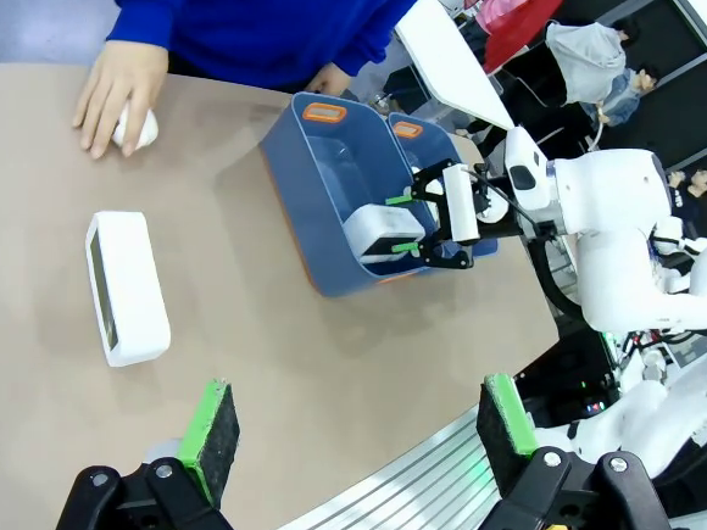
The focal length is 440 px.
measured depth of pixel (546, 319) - 1050 millimeters.
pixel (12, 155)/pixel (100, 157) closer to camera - Pixel (12, 155).
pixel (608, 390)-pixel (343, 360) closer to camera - Pixel (343, 360).
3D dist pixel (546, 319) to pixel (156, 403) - 954 millimeters.
